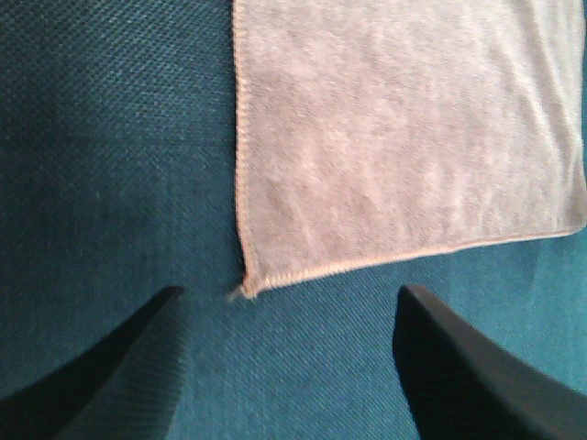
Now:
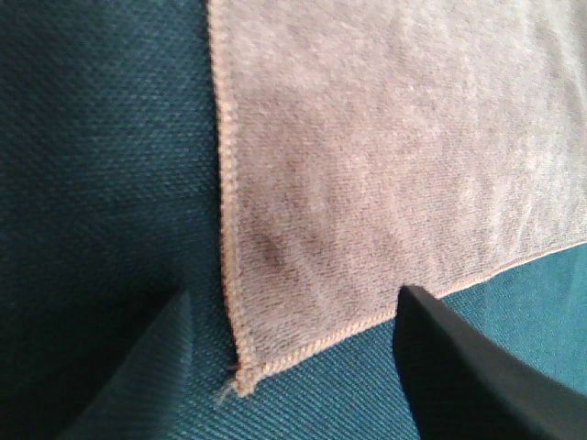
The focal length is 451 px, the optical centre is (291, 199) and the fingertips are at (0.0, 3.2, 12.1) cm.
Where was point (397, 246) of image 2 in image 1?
[372, 207]
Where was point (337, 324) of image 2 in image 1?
[322, 261]
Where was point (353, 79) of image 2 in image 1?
[336, 73]
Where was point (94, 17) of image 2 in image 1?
[158, 15]
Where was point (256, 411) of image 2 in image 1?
[258, 318]
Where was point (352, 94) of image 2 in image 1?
[335, 84]
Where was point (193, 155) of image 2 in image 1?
[219, 115]
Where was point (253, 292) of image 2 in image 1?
[258, 222]
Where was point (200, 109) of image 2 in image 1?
[224, 83]
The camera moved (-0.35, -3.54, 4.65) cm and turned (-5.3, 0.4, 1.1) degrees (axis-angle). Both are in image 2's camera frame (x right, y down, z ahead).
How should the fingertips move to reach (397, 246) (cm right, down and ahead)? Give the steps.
Match in image 1: (372, 207)
Lens distortion: small
Without the rotation = (372, 207) rotated by (5.3, -0.4, -1.1) degrees = (369, 164)
Disparity in y = 164 - 246 = -82 px
Pixels from centre = 164 - 199 = -35 px
Depth = (focal length · move down - pixels from centre · move ahead) / disparity = (451 · (-3.54) - (-35) · 4.65) / (-82) = (-1596.54 - (-162.75)) / (-82) = -1433.79 / (-82) = 17.5 cm
Right of the camera = (x - centre x) · depth / focal length = (397 - 291) · 17.5 / 451 = 4.1 cm
Down from the camera = (y - centre y) · depth / focal length = (246 - 199) · 17.5 / 451 = 1.8 cm
Offset = (right, down, depth) - fingertips = (4.1, 1.8, 17.5) - (0.0, 3.2, 12.1) = (4.1, -1.4, 5.4) cm
Between the fingers? no
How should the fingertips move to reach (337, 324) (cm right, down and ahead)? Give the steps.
Match in image 1: (322, 261)
Lens distortion: small
Without the rotation = (322, 261) rotated by (5.3, -0.4, -1.1) degrees = (319, 218)
Disparity in y = 218 - 324 = -106 px
Pixels from centre = 218 - 199 = 19 px
Depth = (focal length · move down - pixels from centre · move ahead) / disparity = (451 · (-3.54) - 19 · 4.65) / (-106) = (-1596.54 - 88.35) / (-106) = -1684.89 / (-106) = 15.9 cm
Right of the camera = (x - centre x) · depth / focal length = (337 - 291) · 15.9 / 451 = 1.6 cm
Down from the camera = (y - centre y) · depth / focal length = (324 - 199) · 15.9 / 451 = 4.4 cm
Offset = (right, down, depth) - fingertips = (1.6, 4.4, 15.9) - (0.0, 3.2, 12.1) = (1.6, 1.2, 3.8) cm
Between the fingers? no
